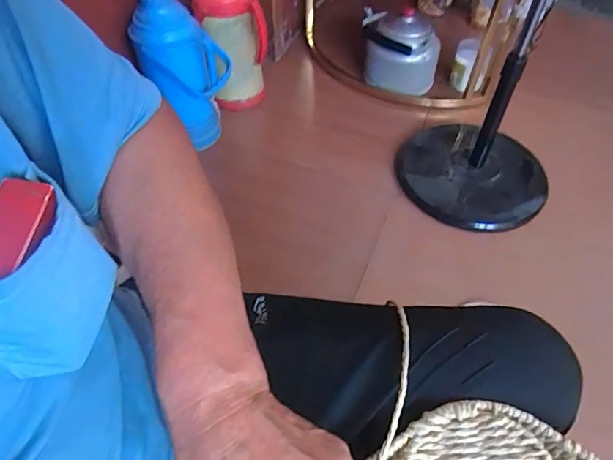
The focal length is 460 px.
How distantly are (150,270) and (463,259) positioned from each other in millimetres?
854

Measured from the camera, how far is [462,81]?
4.427ft

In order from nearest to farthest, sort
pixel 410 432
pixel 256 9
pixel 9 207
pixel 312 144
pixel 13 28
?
pixel 9 207 → pixel 13 28 → pixel 410 432 → pixel 256 9 → pixel 312 144

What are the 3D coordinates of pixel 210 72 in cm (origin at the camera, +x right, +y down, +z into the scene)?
(-21.3, -35.3, 106.4)

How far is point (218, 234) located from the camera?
0.33 m

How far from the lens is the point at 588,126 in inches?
51.92

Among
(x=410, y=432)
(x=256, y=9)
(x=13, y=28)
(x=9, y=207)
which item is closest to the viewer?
(x=9, y=207)

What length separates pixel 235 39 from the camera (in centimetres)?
113.4

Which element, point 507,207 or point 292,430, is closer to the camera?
point 292,430

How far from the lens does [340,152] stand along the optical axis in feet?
3.86

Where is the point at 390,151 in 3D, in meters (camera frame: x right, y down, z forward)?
(0.222, -0.206, 1.194)

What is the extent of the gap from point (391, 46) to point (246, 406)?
1164 mm

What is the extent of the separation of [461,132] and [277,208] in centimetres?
56.3

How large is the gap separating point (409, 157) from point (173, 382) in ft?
3.32

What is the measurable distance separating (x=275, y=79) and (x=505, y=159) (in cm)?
69.0

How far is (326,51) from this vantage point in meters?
1.39

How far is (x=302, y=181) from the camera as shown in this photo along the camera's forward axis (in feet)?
3.61

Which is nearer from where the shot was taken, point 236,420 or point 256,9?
point 236,420

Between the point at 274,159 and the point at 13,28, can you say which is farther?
the point at 274,159

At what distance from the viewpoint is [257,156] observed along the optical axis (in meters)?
1.16

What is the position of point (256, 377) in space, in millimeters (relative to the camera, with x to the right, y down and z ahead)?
(-30, 92, 281)

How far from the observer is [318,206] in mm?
1094

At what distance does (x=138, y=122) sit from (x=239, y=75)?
917 mm
